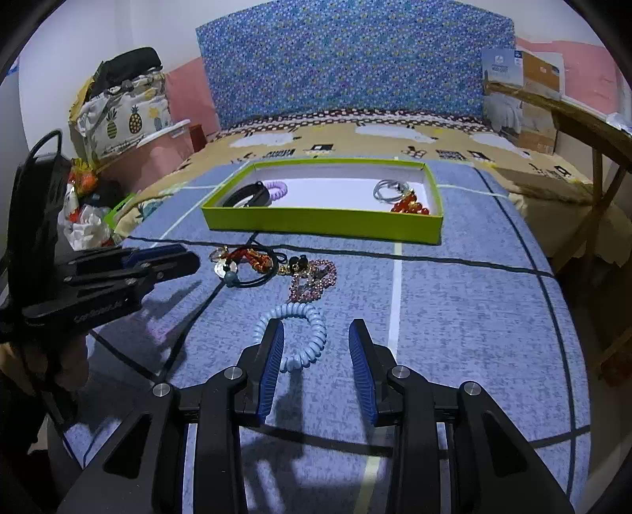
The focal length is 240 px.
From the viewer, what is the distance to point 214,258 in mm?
241

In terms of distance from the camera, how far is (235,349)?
0.163m

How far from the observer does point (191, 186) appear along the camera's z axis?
435 mm

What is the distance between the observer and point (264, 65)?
1.041 metres

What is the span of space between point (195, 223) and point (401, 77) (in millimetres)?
1351

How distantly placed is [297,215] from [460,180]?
272mm

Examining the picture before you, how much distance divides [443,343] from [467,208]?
20.4 centimetres

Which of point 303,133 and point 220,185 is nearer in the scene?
point 220,185

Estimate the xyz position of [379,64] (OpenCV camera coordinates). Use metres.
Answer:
(0.358, -1.097, 0.952)

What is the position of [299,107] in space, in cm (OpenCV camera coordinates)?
(-8.9, -92.9, 121.6)

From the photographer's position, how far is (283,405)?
12.9cm

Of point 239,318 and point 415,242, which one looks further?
point 415,242

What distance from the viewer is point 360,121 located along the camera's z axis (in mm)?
1021

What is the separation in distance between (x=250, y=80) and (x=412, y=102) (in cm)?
96.0

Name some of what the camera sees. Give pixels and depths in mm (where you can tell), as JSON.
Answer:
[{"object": "light blue coil bracelet", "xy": [294, 336]}, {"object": "pink box", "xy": [150, 157], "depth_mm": 848}, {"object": "green tray", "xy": [316, 227], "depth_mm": 247}]

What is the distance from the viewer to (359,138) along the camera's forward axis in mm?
789

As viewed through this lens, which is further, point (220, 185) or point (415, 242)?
point (220, 185)

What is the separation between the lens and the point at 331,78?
41.85 inches
